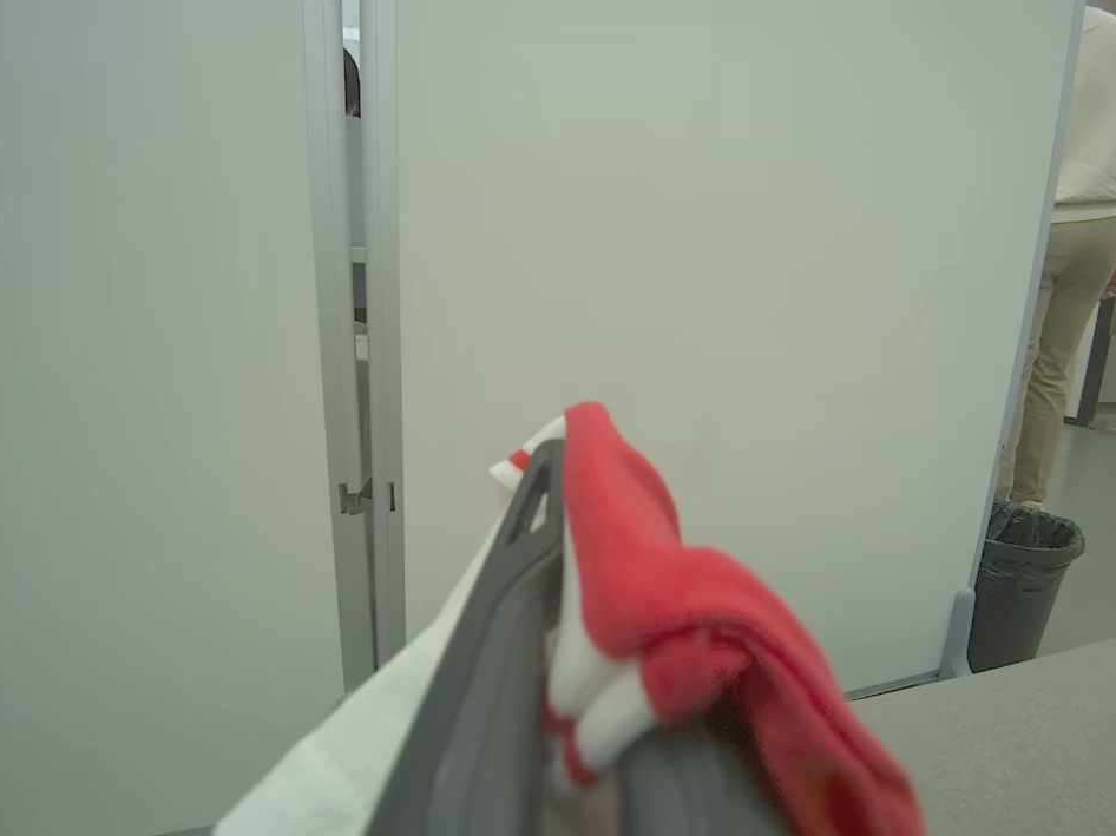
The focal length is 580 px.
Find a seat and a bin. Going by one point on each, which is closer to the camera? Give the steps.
Seat: pixel (1102, 719), depth ≈ 48.4 cm
Bin: pixel (1028, 587), depth ≈ 101.7 cm
Comparison: 48.4 < 101.7
Answer: seat
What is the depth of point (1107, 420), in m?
3.187
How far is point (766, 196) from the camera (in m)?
0.736
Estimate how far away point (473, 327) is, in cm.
65.9
